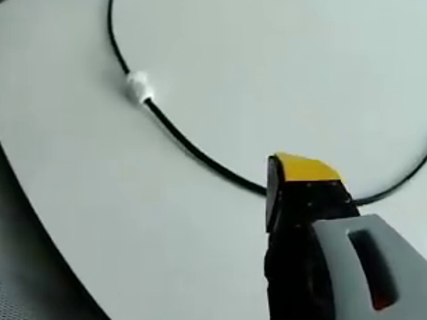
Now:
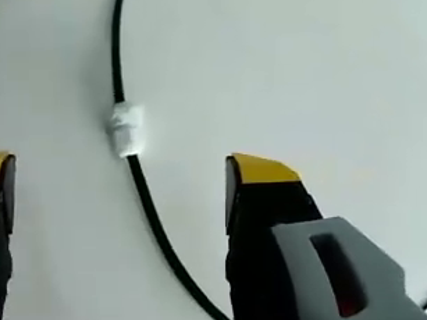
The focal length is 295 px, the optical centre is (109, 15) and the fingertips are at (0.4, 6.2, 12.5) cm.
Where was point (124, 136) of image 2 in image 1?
[139, 88]
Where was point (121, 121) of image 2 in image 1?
[134, 81]
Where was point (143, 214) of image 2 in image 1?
[165, 129]
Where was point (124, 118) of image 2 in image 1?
[135, 79]
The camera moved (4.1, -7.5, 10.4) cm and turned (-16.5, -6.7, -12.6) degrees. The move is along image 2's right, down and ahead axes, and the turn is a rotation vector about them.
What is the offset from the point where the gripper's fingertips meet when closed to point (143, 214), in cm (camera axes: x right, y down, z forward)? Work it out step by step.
Same point in image 1: (165, 129)
Lens distortion: too large to triangulate
Estimated depth ≈ 14.2 cm
Right of the camera ≈ 2.0 cm
Down from the camera ≈ 11.6 cm
Offset = (right, down, depth) - fingertips = (2.0, 11.6, 14.2) - (0.4, 6.2, 12.5) = (1.6, 5.4, 1.7) cm
Between the fingers? no
